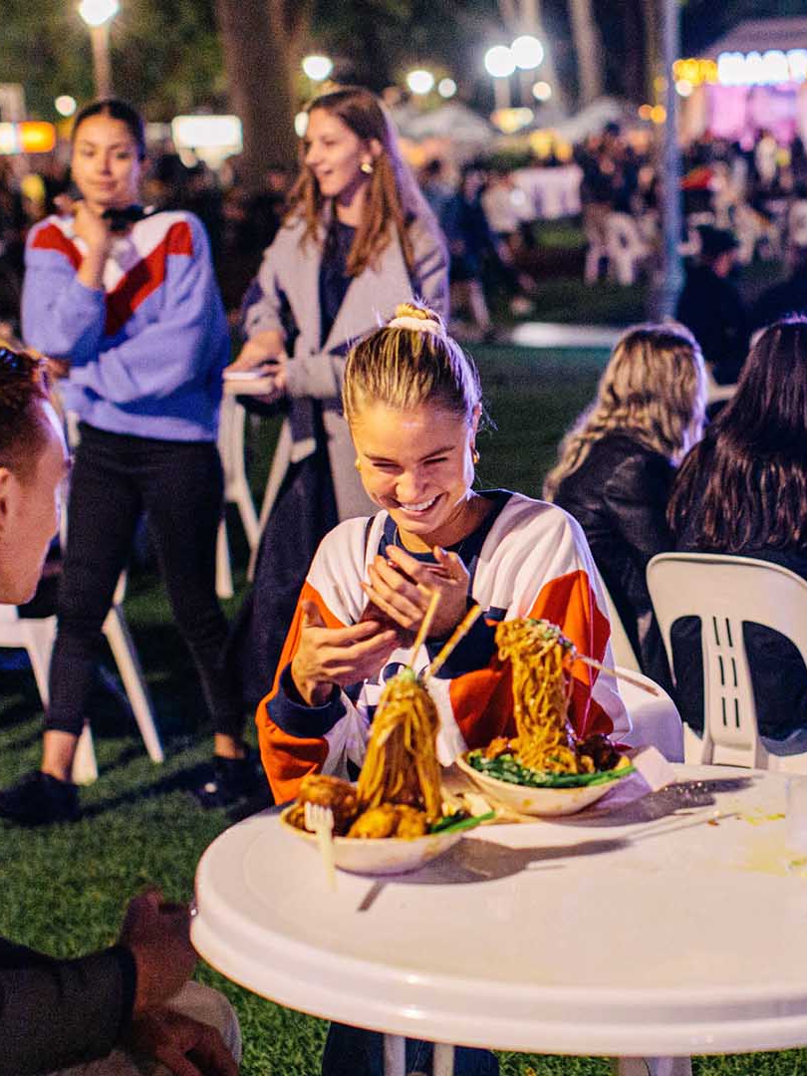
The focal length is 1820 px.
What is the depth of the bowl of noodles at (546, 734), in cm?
253.5
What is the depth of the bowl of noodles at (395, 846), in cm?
238.1
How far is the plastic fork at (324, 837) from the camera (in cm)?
231.6
